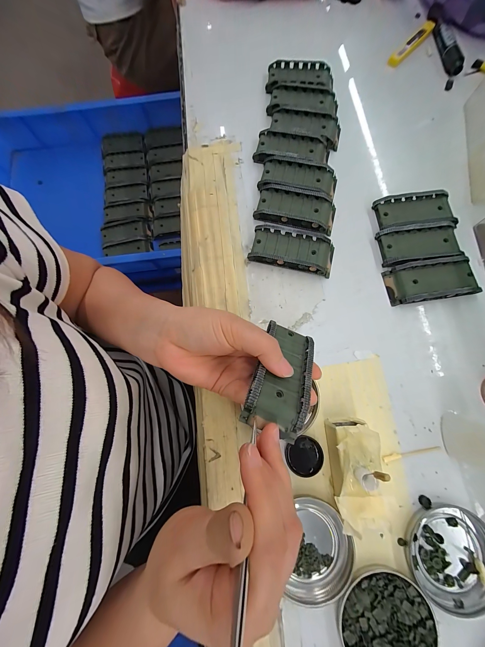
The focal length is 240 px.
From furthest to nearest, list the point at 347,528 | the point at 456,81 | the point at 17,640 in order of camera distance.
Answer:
the point at 456,81, the point at 347,528, the point at 17,640

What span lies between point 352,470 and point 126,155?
68.9 cm

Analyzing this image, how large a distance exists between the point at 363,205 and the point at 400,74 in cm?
24.6

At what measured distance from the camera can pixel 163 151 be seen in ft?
1.720

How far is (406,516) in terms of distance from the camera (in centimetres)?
22.2

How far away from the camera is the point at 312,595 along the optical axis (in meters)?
0.203

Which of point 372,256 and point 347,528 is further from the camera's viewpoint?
point 372,256

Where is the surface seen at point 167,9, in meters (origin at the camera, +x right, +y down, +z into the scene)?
(-0.188, -0.785, 0.590)

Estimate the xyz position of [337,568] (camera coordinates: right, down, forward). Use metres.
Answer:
(0.085, 0.217, 0.210)

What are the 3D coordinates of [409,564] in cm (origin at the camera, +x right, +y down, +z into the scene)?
(15.1, 21.8, 21.4)

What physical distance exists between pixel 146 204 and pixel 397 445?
58.1 centimetres

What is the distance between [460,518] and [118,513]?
0.305 m

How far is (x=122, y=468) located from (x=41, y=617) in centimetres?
7.8

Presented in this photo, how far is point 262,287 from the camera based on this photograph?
27.9cm

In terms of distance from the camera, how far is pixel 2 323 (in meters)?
0.143

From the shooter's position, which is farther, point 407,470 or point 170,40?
point 170,40

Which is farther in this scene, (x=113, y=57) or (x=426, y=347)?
(x=113, y=57)

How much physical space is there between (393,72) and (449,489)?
559mm

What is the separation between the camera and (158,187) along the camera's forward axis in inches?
20.00

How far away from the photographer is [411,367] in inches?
10.02

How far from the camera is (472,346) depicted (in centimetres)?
26.0

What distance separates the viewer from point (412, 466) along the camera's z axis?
231 mm

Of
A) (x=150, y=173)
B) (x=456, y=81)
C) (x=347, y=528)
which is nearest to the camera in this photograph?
(x=347, y=528)
